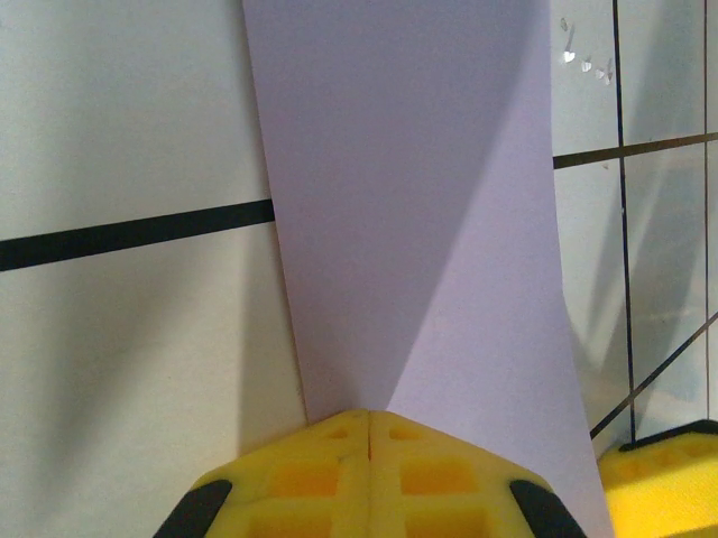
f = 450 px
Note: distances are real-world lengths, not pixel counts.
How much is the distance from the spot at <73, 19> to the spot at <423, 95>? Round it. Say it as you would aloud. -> Three inches
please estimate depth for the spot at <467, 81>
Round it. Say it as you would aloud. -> Four inches
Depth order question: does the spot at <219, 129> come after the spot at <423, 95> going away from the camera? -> Nope
